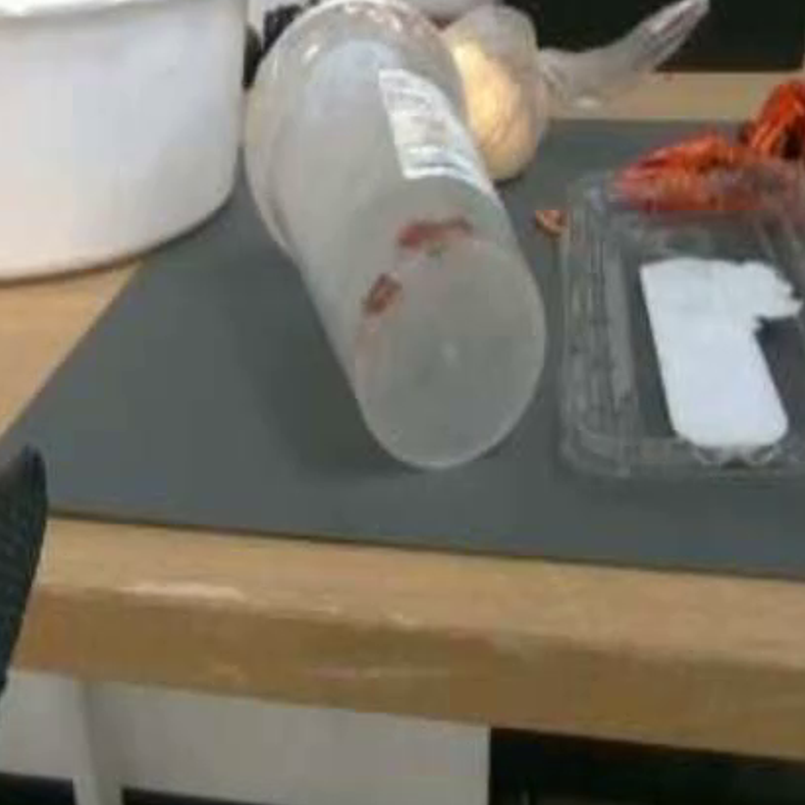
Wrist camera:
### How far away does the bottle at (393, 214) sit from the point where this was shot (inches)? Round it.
11 inches.

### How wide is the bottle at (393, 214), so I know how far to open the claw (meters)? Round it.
0.07 meters.

